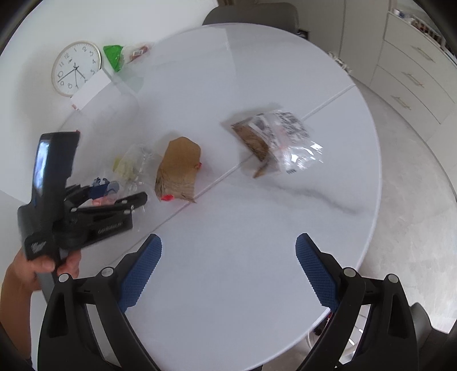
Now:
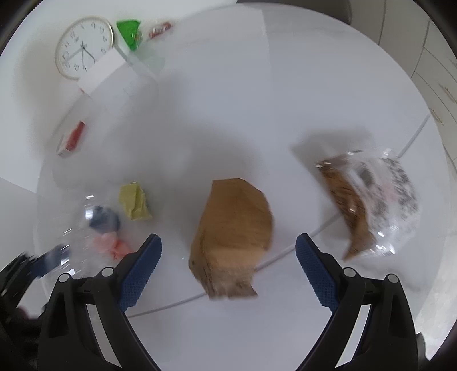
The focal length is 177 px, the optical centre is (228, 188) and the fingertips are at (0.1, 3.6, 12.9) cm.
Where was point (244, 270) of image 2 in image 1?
[186, 183]
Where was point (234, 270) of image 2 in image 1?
[179, 183]
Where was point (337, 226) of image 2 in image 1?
[252, 162]
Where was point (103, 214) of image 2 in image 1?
[100, 184]
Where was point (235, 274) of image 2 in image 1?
[180, 186]
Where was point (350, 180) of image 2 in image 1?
[251, 128]
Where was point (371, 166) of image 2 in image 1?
[264, 117]
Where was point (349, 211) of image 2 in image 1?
[257, 150]
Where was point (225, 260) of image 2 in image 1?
[173, 176]
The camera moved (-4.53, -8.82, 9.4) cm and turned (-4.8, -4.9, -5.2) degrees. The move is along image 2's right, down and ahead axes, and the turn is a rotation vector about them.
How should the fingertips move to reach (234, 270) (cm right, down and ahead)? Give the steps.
Same point in image 1: (179, 183)
Lens distortion: too large to triangulate
Depth ~ 11.2 cm
Right of the camera ~ 0.4 cm
Down from the camera ~ 5.7 cm
From the fingertips = (right, down, depth) - fingertips = (0.4, 5.7, 11.2) - (0.1, 3.6, 12.9) = (0.3, 2.1, -1.7) cm
Would the fingertips close on that exact spot? maybe
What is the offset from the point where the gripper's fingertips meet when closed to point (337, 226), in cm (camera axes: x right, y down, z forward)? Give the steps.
Same point in image 1: (252, 162)
Lens distortion: too large to triangulate
Depth ~ 14.1 cm
Right of the camera ~ 10.4 cm
Down from the camera ~ 3.6 cm
From the fingertips = (right, down, depth) - fingertips = (10.4, 3.6, 14.1) - (0.1, 3.6, 12.9) = (10.3, 0.0, 1.2) cm
Would the fingertips close on that exact spot? no
